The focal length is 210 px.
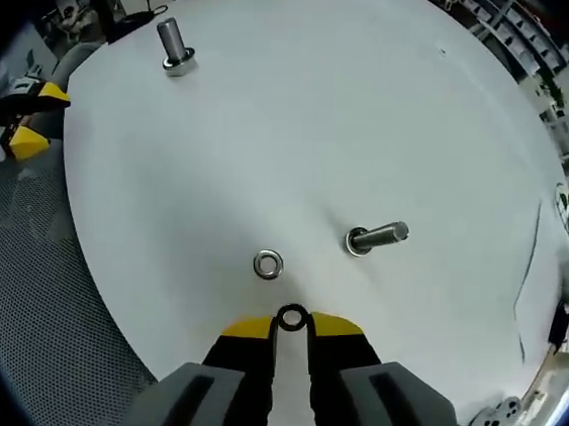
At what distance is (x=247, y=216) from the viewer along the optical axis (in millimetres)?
145

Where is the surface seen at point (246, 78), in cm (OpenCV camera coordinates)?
(-3.6, -13.0, 17.4)

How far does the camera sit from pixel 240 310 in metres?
0.131

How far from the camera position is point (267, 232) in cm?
14.3

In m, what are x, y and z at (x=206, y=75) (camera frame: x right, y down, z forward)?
(-0.079, -0.142, 0.175)

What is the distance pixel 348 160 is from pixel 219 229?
0.109 meters

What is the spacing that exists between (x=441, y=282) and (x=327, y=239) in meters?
0.112

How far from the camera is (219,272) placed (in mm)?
136

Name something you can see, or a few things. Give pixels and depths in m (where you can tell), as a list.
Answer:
- thin threaded stud (377, 237): 0.102 m
- dark washer (292, 318): 0.127 m
- white table (280, 132): 0.160 m
- bolt (173, 46)

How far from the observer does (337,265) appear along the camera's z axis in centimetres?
14.0

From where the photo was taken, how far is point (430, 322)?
132 millimetres

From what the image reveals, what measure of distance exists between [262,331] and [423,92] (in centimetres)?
28.6

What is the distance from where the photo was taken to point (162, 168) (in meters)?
0.151

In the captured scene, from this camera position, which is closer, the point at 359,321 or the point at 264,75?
the point at 359,321

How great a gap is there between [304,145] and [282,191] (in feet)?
0.135

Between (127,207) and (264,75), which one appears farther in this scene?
(264,75)

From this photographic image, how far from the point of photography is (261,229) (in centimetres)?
14.3

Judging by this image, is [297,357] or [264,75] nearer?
[297,357]
